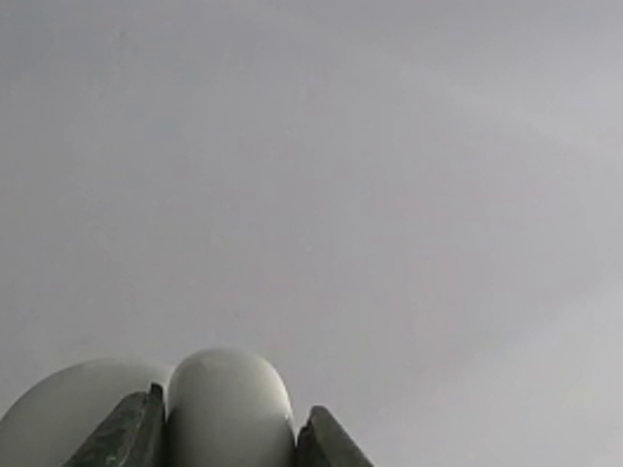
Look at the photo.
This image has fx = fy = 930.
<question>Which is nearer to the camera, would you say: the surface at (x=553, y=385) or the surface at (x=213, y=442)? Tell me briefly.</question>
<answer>I'd say the surface at (x=213, y=442).</answer>
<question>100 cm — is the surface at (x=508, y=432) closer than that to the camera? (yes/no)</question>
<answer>yes</answer>
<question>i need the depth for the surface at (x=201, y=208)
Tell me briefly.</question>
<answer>The surface at (x=201, y=208) sits about 74.0 cm away.</answer>
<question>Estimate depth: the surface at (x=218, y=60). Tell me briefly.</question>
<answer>I'd say 73.4 cm.</answer>
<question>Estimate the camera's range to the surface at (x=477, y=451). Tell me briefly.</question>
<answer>The surface at (x=477, y=451) sits about 81.0 cm away.</answer>
